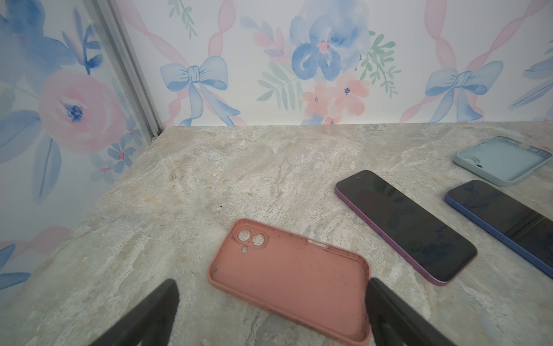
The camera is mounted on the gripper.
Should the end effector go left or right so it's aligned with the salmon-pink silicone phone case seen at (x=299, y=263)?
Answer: right
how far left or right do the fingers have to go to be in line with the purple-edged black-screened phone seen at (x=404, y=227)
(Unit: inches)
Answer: 6.1 in to the right
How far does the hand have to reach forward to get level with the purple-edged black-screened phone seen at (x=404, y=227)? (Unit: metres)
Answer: 0.110 m
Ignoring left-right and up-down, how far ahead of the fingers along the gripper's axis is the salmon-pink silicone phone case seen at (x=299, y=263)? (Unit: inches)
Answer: 3.2 in
